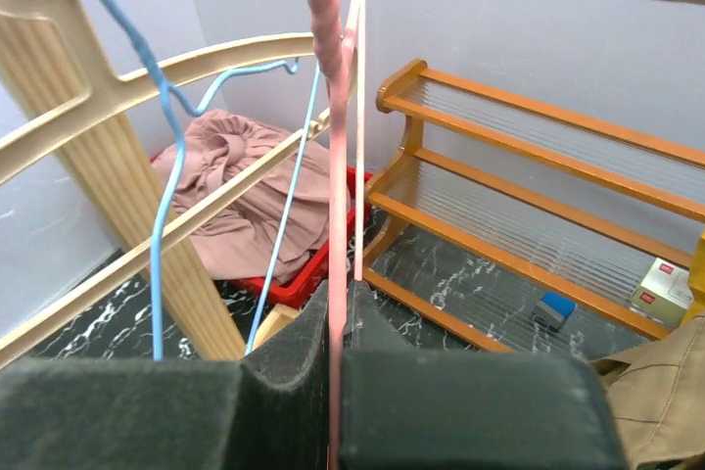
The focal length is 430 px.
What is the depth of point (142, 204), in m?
0.31
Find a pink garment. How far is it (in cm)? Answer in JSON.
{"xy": [231, 141], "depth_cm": 64.7}
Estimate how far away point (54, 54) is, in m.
0.22
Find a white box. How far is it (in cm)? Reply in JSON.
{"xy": [663, 298], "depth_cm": 44.9}
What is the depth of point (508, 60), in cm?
57.7
